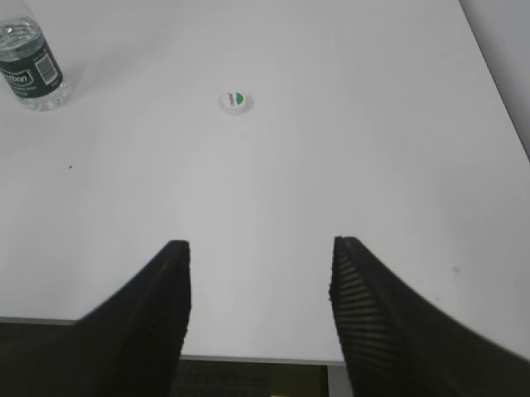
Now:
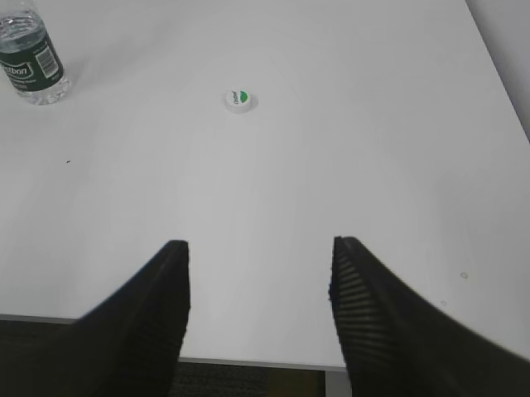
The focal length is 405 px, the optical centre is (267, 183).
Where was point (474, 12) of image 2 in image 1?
[467, 8]
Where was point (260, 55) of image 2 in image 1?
[256, 55]
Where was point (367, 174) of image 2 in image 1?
[362, 173]
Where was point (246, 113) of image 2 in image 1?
[242, 115]
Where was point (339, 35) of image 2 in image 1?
[333, 34]
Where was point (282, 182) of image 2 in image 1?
[280, 183]
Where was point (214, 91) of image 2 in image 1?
[212, 93]
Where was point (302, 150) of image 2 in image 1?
[299, 150]
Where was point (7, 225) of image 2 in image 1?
[13, 231]
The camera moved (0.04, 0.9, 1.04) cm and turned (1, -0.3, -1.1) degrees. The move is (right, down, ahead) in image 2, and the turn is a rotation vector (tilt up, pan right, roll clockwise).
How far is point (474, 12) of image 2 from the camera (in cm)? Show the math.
Match in image 1: (467, 8)
Lens distortion: small
Corrected for the turn = (467, 8) rotated by (-1, 0.3, 1.1) degrees = (471, 20)
Parallax in y = 20 - 12 = 8 px, too small to triangulate
Depth ~ 64.7 cm
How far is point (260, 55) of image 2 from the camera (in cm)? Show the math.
Match in image 1: (256, 55)
Lens distortion: small
Corrected for the turn = (256, 55) rotated by (-1, 0.3, 1.1) degrees = (261, 63)
Parallax in y = 63 - 55 = 8 px, too small to triangulate
Depth ~ 56.0 cm
